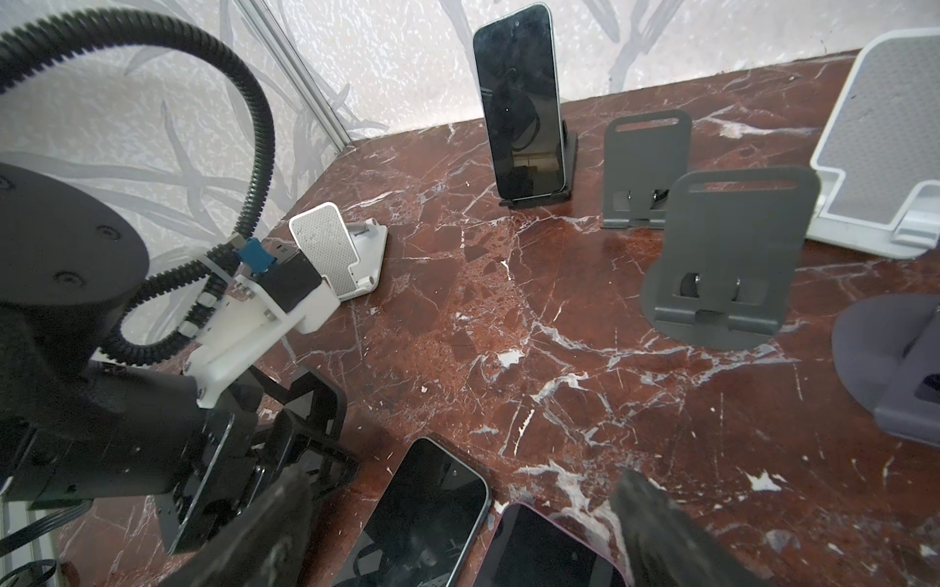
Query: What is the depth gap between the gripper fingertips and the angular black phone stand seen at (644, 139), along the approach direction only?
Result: around 21.2 cm
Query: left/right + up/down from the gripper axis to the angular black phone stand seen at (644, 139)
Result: 14.6 cm to the right / 7.4 cm up
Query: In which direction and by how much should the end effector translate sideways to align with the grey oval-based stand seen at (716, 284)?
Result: 14.9 cm to the right
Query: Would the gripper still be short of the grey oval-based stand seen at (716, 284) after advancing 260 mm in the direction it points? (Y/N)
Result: N
